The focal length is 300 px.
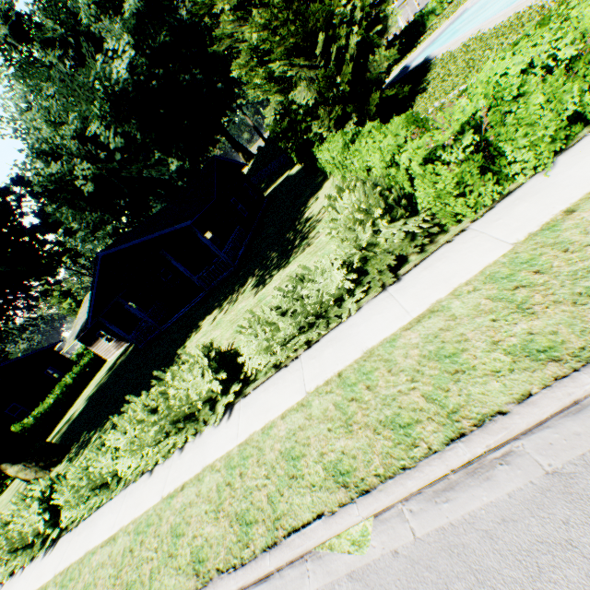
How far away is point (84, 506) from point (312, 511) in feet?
26.1

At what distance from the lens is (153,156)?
2962cm

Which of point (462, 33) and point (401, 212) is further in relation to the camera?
point (462, 33)

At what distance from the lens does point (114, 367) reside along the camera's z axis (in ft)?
79.2

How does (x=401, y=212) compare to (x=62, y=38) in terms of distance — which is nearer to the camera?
(x=401, y=212)

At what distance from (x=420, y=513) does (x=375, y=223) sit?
15.7ft

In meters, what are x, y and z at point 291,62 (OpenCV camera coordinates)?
(-0.15, -10.79, 13.68)

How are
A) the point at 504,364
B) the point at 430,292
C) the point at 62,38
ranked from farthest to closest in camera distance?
the point at 62,38 → the point at 430,292 → the point at 504,364

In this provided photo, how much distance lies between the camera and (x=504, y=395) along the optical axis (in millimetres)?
3057

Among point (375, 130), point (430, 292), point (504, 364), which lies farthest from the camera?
point (375, 130)

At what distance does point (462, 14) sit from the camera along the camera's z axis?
26.4m

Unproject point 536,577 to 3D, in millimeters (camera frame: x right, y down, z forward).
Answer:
(1797, 2106, 2199)

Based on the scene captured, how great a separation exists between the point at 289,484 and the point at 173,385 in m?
4.44

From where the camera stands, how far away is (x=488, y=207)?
5.27 m

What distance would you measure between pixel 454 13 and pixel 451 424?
132 ft

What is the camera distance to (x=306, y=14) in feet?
39.7

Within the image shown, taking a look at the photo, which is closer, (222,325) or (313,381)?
(313,381)

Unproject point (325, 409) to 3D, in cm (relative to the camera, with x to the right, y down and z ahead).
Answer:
(49, 181, 466)

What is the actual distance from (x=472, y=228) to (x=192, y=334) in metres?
12.4

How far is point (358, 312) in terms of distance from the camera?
231 inches

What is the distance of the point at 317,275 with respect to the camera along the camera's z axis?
20.1ft

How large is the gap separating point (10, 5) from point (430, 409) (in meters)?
37.9

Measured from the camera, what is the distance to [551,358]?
300cm
